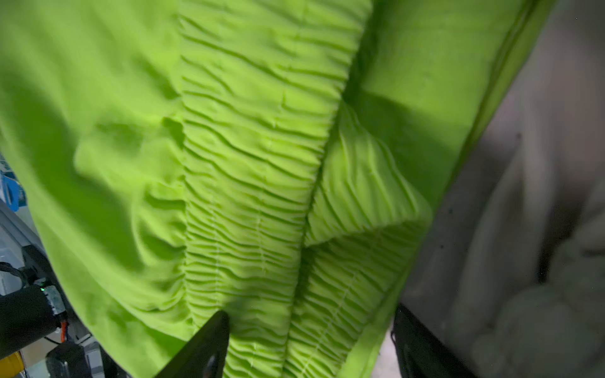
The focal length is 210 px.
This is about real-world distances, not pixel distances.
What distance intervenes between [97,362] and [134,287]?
0.202 m

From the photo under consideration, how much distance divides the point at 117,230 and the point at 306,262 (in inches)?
3.76

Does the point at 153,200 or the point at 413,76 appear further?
the point at 153,200

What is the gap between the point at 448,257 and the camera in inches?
3.16

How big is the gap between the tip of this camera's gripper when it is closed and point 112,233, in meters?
0.100

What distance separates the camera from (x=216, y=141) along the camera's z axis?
0.069 m

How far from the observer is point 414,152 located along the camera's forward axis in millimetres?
70

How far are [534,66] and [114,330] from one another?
0.214m

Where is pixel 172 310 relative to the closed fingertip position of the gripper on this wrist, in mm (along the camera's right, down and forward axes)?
(-66, 3, 12)

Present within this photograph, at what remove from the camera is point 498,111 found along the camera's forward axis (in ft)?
0.218

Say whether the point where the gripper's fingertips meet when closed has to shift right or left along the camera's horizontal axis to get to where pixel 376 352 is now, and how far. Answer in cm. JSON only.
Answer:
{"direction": "right", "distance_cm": 3.2}

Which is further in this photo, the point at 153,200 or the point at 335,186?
the point at 153,200

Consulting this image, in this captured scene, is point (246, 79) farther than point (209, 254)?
No

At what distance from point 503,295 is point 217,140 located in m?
0.111

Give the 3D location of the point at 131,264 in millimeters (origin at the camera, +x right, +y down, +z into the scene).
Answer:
(-84, 31, 101)

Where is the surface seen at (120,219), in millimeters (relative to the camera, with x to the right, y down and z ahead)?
(-92, 11, 104)

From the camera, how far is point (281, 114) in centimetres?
6.3

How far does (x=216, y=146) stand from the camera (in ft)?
0.229

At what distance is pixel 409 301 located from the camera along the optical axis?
0.090m

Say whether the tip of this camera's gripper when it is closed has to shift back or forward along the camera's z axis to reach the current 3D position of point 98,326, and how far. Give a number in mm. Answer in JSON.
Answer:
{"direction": "forward", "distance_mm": 28}

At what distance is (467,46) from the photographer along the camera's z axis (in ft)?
0.202

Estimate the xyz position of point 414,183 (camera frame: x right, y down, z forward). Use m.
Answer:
(0.036, -0.004, 0.072)

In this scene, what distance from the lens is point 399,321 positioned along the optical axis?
0.086 meters

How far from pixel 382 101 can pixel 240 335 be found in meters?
0.100

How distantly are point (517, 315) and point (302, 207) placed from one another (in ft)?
0.269
